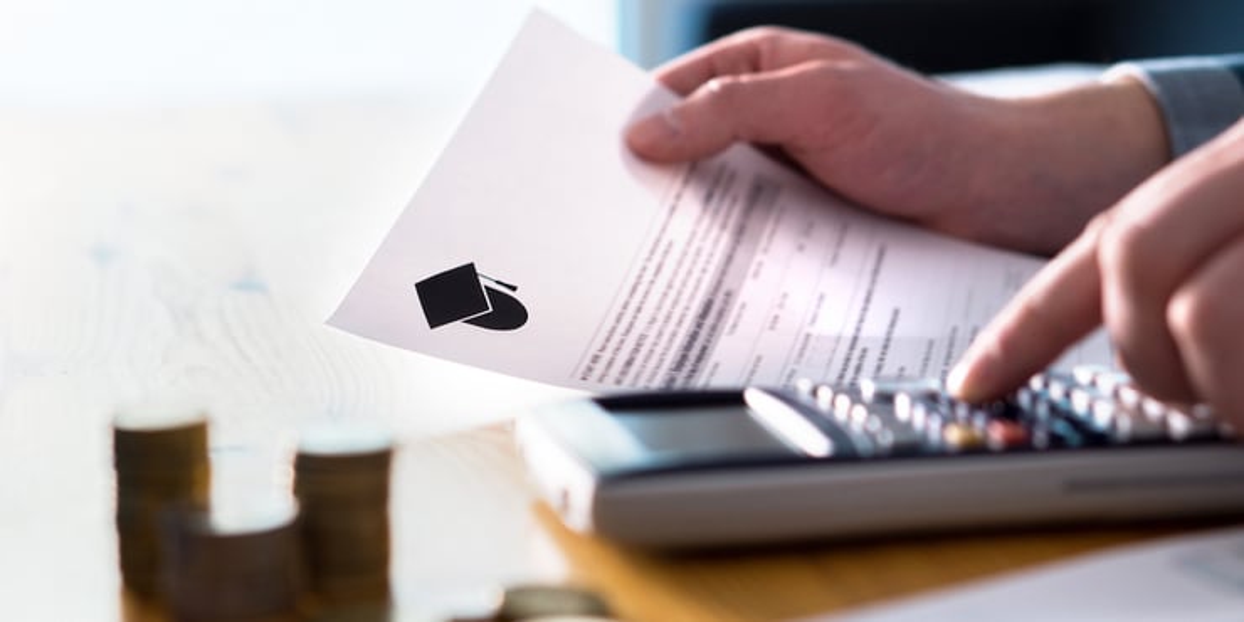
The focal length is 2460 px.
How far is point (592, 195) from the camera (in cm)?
75.1
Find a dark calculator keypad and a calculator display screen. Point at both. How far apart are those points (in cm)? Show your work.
Dark calculator keypad: at (999, 421), depth ≈ 54.1 cm
Calculator display screen: at (676, 439), depth ≈ 52.9 cm
Difference across the image ≈ 7.1 cm
Depth difference = 54.1 − 52.9 = 1.2 cm
Distance = √(difference across the image² + depth difference²) = √(7.1² + 1.2²) = 7.2 cm
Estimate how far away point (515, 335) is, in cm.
66.1
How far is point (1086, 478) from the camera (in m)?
0.52
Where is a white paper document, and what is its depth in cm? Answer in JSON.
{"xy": [653, 249], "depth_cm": 73.1}
